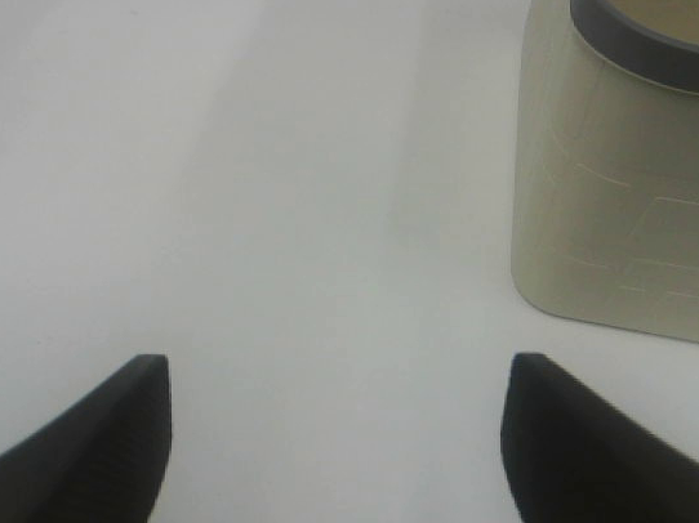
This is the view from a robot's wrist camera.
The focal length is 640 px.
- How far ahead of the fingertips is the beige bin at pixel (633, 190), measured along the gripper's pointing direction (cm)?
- around 19.0cm
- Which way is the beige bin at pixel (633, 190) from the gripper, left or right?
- right
